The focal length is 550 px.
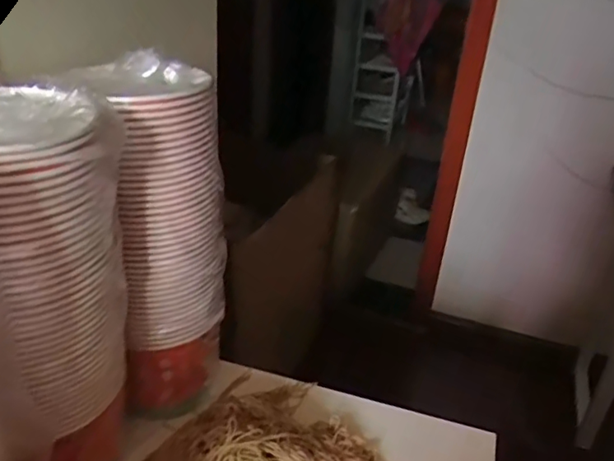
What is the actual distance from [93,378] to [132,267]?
122mm

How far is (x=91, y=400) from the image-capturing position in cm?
54.1

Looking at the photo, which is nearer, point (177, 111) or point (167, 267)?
point (177, 111)

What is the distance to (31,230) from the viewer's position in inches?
16.77

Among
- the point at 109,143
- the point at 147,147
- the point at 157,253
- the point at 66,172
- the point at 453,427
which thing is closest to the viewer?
the point at 66,172

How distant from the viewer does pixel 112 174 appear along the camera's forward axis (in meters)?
0.473

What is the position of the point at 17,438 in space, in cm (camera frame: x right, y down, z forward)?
(-24.3, 17.4, 46.3)

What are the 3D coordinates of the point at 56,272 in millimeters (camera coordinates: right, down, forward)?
(-208, 35, 457)

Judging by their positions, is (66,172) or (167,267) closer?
(66,172)

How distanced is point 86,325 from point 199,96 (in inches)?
9.66

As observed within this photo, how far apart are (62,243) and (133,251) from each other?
14.2cm

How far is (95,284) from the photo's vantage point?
0.490 m

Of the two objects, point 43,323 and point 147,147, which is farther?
point 147,147

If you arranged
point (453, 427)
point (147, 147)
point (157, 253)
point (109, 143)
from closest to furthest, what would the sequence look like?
point (109, 143)
point (147, 147)
point (157, 253)
point (453, 427)

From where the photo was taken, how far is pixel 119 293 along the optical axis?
0.529 meters

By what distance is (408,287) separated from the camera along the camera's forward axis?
229.4cm

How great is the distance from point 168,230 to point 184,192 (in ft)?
0.152

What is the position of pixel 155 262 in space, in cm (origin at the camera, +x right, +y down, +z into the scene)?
(-16.5, 3.4, 59.9)

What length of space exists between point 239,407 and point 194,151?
0.323 metres

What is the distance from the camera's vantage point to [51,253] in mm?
446

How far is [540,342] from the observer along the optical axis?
2.173 meters

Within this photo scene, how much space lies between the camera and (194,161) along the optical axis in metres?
0.562

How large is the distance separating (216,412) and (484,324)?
1730mm
